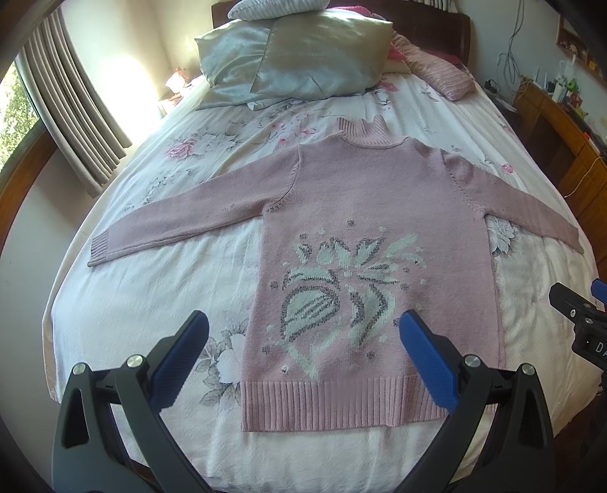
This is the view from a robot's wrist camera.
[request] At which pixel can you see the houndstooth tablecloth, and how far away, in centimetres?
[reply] Houndstooth tablecloth not found
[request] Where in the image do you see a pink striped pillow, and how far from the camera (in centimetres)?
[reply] <444, 76>, 67.0 cm
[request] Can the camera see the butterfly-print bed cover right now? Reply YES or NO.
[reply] NO
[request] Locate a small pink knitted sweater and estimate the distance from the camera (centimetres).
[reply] <372, 197>, 41.4 cm
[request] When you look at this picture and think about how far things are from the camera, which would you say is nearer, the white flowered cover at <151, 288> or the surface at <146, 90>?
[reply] The white flowered cover at <151, 288>
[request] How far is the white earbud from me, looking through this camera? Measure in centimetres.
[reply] Not in the image
